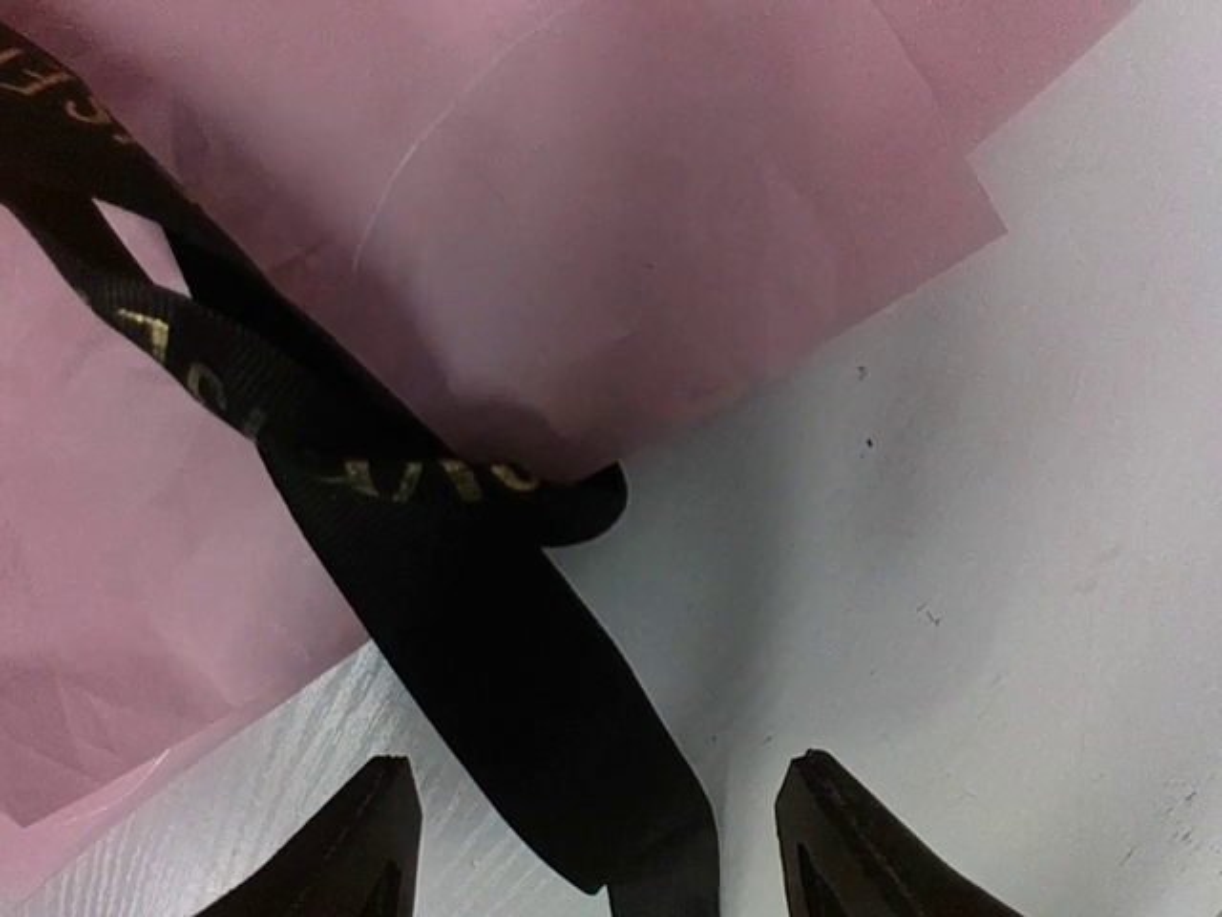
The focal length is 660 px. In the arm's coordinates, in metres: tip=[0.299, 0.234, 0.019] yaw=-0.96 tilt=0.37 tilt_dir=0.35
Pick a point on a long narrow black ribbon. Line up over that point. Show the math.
Long narrow black ribbon: at (430, 539)
Where the gripper would land: (599, 733)
Gap right in the image ≈ -0.026 m
Gap up in the image ≈ 0.038 m
Image right, in the arm's axes = (cos(yaw), sin(yaw)) = (cos(-0.96), sin(-0.96)) = (0.574, -0.819)
Image up, in the arm's axes = (-sin(yaw), cos(yaw)) = (0.819, 0.574)
Move = gap right × image right + gap up × image up = -0.026 × (0.574, -0.819) + 0.038 × (0.819, 0.574) = (0.016, 0.043) m
New position = tip + move = (0.299, 0.234) + (0.016, 0.043) = (0.315, 0.277) m
Length of the move = √(0.016² + 0.043²) = 0.046 m
Lined up before the move (within 0.02 m)? 0.046 ≥ 0.02, so no
